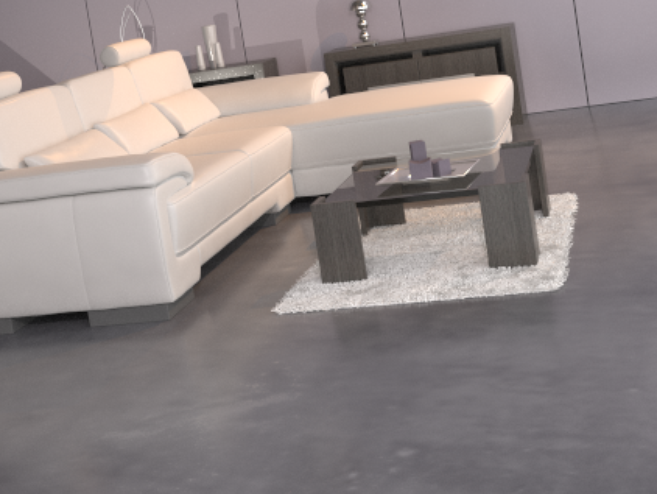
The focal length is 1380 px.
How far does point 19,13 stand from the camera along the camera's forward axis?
881cm

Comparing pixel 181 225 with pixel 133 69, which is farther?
pixel 133 69

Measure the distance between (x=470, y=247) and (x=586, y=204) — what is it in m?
0.72

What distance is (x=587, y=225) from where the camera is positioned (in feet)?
16.5

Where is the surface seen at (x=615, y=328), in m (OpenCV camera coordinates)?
(0.74, 0.21, 3.75)

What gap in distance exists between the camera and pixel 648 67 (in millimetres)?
8124

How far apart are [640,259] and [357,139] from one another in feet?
6.25

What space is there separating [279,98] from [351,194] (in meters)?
2.07

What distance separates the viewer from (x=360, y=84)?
317 inches

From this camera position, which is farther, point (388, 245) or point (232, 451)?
point (388, 245)

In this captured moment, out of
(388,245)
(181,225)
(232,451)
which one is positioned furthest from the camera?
(388,245)

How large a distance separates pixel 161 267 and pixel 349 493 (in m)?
1.74

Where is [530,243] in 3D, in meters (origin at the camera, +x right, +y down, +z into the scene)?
(0.63, -0.01, 4.49)

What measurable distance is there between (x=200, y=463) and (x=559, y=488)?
82 centimetres

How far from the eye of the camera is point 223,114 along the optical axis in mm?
6816

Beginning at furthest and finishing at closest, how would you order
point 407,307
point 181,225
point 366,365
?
1. point 181,225
2. point 407,307
3. point 366,365

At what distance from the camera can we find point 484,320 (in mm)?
3994

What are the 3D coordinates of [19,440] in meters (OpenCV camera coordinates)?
(-0.78, 0.49, 3.48)

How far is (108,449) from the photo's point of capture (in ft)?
10.9

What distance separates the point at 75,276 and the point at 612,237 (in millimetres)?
1804

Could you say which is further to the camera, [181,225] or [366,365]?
[181,225]

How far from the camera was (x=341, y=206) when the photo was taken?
459cm

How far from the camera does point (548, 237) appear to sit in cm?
486
